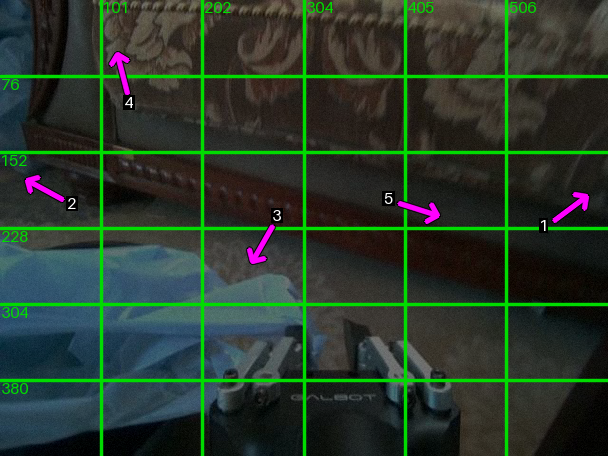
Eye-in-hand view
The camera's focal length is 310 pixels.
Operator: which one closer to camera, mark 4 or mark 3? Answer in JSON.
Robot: {"result": "mark 4"}
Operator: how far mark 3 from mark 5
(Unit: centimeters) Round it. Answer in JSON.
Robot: {"result_cm": 44}
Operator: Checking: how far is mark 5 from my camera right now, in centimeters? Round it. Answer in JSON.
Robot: {"result_cm": 65}
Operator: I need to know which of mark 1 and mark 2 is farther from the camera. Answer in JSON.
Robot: {"result": "mark 2"}
